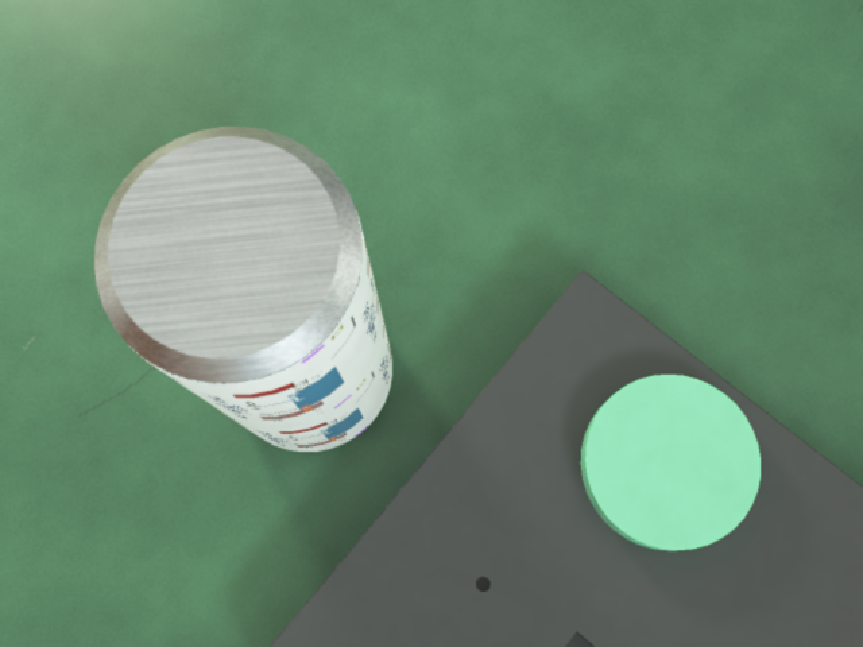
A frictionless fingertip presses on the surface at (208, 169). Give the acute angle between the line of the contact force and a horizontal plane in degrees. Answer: About 90°.
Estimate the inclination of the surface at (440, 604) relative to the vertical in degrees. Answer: About 90°.
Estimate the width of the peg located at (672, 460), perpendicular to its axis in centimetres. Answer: About 5 cm.
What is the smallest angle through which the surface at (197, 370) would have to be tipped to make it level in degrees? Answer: About 45°.
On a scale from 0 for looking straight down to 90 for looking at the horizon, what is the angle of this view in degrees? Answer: About 13°.
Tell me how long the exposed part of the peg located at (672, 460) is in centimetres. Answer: About 1 cm.
